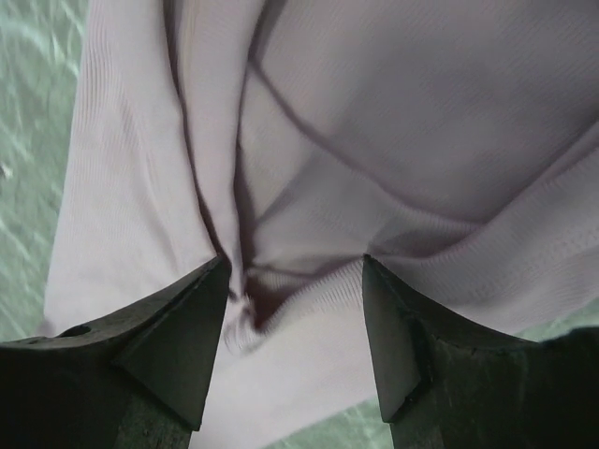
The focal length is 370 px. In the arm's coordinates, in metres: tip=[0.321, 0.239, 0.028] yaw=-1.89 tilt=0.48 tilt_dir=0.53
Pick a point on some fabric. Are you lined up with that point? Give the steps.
Fabric: at (292, 137)
Spot straight below the gripper: (306, 248)
Gap right in the image ≈ -0.006 m
Gap up in the image ≈ 0.050 m
Image right, in the arm's axes = (cos(yaw), sin(yaw)) = (cos(-1.89), sin(-1.89)) = (-0.314, -0.949)
Image up, in the arm's axes = (-sin(yaw), cos(yaw)) = (0.949, -0.314)
Move = gap right × image right + gap up × image up = -0.006 × (-0.314, -0.949) + 0.050 × (0.949, -0.314) = (0.049, -0.010) m
Goal = tip + move = (0.321, 0.239) + (0.049, -0.010) = (0.370, 0.229) m
Distance to move = √(0.049² + (-0.010)²) = 0.050 m
Lined up (within 0.02 m)? 0.050 ≥ 0.02, so no
